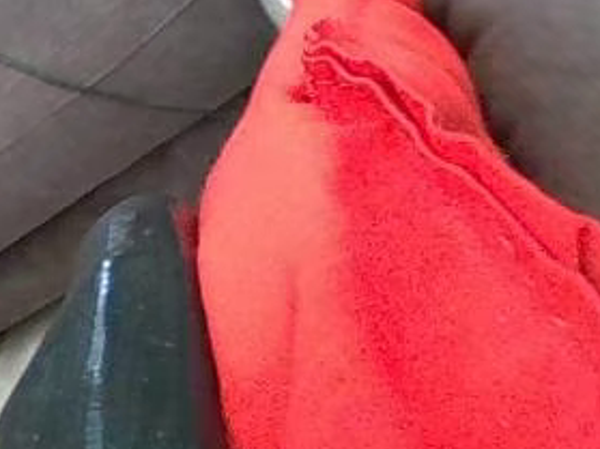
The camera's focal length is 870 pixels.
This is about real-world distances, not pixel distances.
The direct distance between pixel [435, 228] and pixel [598, 123] works out to 20 cm.
Pixel [170, 389] is at a depth of 6 cm.
The distance from the camera to pixel [435, 228] is 7 cm.
The camera depth at pixel [317, 357] is 6 cm.
A string stretched from pixel [213, 353] to pixel [452, 200] would measure 2 cm.
Taking depth into account, pixel [194, 340] and pixel [317, 357] are 1 cm apart.
Along the camera's viewing axis, pixel [213, 353] is 7 cm out.
Depth-wise, of pixel [598, 123] and pixel [194, 340], the nearer is pixel [194, 340].
